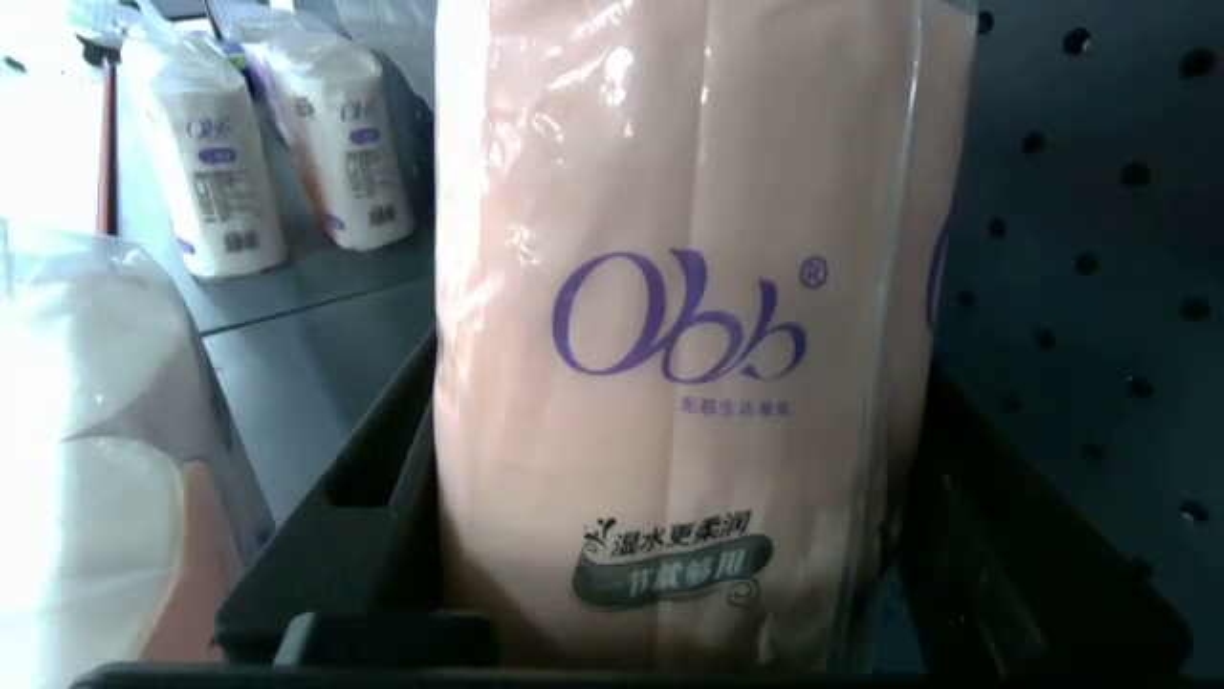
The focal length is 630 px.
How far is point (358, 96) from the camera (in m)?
0.495
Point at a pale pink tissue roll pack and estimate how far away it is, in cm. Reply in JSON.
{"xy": [699, 146], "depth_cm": 6.5}
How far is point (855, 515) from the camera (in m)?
0.080
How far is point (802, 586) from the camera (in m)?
0.079
